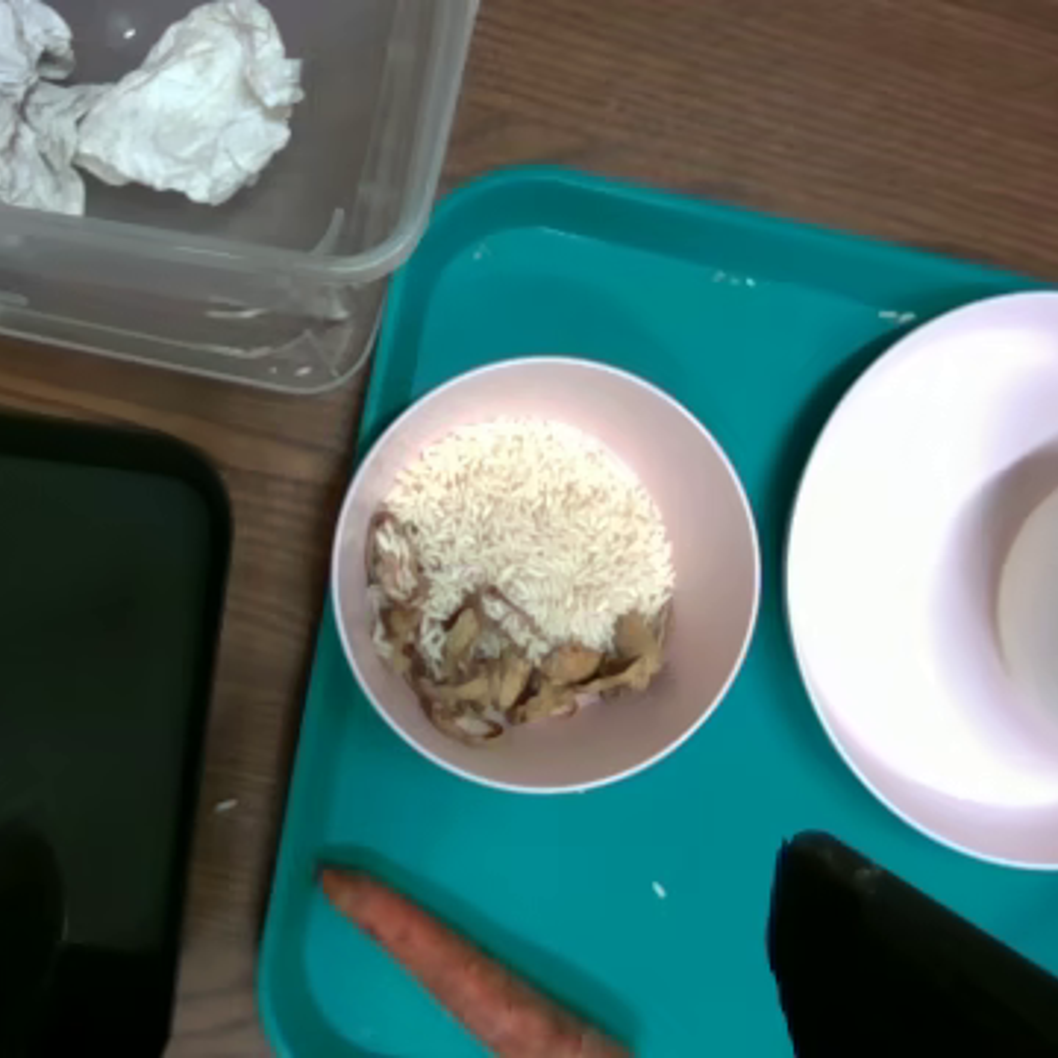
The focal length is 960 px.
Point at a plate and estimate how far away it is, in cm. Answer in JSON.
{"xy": [1041, 383], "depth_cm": 32.6}
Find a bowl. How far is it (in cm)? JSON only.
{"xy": [571, 753], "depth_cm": 27.8}
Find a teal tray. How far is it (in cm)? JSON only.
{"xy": [721, 298], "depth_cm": 31.9}
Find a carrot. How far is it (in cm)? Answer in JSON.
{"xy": [506, 1012], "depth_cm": 28.6}
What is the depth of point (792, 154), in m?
0.33
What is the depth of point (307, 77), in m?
0.30
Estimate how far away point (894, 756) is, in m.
0.31
